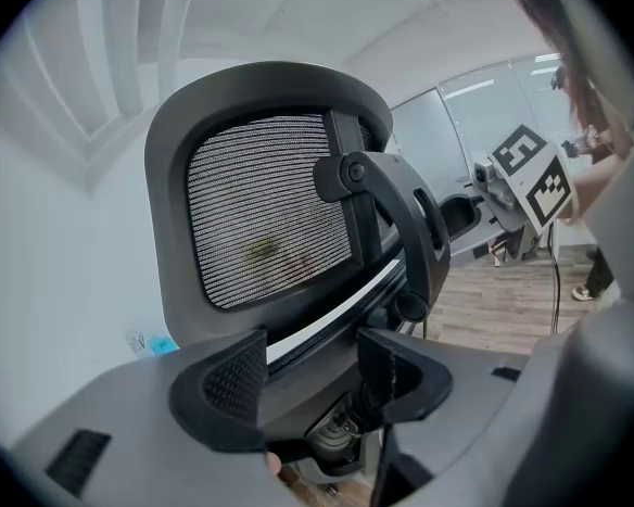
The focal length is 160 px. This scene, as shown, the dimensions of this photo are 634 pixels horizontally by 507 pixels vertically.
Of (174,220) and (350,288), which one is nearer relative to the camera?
(174,220)

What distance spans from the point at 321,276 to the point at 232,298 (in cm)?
5.8

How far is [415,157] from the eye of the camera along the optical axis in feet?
6.622

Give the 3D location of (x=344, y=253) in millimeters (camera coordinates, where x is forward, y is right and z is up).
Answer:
(115, 20, 0)

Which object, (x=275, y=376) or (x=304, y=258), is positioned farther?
(x=304, y=258)

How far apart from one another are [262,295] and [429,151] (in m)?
2.807

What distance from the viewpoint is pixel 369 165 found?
9.1 centimetres

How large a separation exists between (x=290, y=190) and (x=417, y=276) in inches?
3.81

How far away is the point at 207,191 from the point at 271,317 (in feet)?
0.284

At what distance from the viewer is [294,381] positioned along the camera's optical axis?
7.9 centimetres

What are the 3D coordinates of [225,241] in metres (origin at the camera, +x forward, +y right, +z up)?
(0.090, -0.055, 0.007)

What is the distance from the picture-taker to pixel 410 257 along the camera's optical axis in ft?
0.302

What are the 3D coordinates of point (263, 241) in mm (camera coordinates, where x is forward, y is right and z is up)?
(97, -33, 7)

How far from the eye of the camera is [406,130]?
1.894 metres

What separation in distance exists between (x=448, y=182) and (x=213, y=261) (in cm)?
280.7

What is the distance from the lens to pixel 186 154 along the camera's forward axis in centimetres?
7.0

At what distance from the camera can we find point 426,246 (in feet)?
0.290

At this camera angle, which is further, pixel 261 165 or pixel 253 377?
pixel 261 165

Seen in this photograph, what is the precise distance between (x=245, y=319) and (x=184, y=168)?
0.320 feet

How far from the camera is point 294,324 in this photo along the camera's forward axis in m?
0.099

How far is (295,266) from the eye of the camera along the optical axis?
0.342 ft
